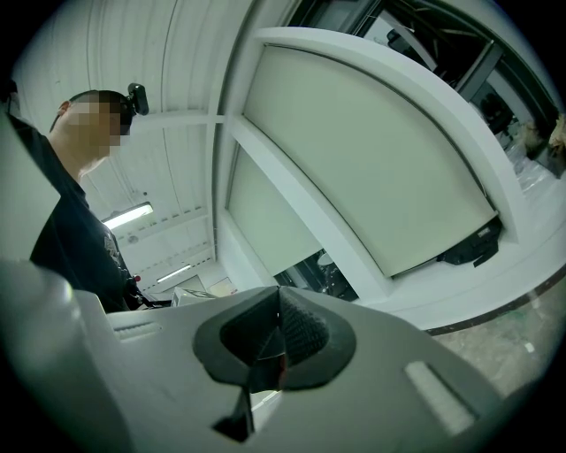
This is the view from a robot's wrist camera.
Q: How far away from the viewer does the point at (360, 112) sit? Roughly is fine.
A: Approximately 521mm.
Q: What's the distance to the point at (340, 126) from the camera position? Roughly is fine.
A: Approximately 619mm.
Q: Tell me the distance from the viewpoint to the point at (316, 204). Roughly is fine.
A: Approximately 781mm.
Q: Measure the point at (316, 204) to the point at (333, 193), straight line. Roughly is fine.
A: Approximately 148mm.
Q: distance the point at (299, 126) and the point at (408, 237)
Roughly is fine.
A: Approximately 953mm.
